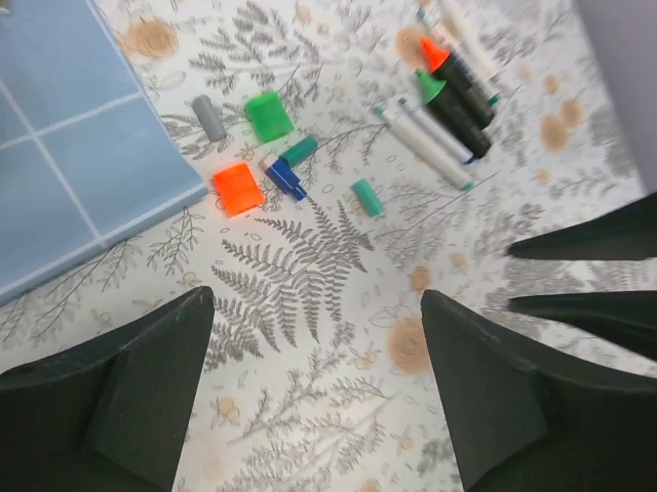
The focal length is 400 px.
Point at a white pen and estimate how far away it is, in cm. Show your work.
Pixel: (412, 135)
Opposite edges: (381, 106), (468, 189)
Size in the image = √((468 - 381)² + (189 - 106)²) = 120 px
Physical size ≈ 10.7 cm
Depth = focal length × physical size / size in the image = 400 × 10.7 / 120 = 35.7 cm
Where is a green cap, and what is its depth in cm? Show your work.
Pixel: (272, 123)
Opposite edges: (258, 96), (278, 137)
Size in the image = √((278 - 258)² + (137 - 96)²) = 46 px
Physical size ≈ 3.1 cm
Depth = focal length × physical size / size in the image = 400 × 3.1 / 46 = 27.0 cm
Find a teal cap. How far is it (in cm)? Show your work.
Pixel: (373, 205)
Opposite edges: (357, 181), (378, 214)
Size in the image = √((378 - 357)² + (214 - 181)²) = 39 px
Physical size ≈ 3.1 cm
Depth = focal length × physical size / size in the image = 400 × 3.1 / 39 = 31.8 cm
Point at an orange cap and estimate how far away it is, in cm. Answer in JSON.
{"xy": [436, 55], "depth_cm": 35.4}
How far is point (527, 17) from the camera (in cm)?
42.4
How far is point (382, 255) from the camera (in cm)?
32.9
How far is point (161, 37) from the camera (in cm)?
27.9
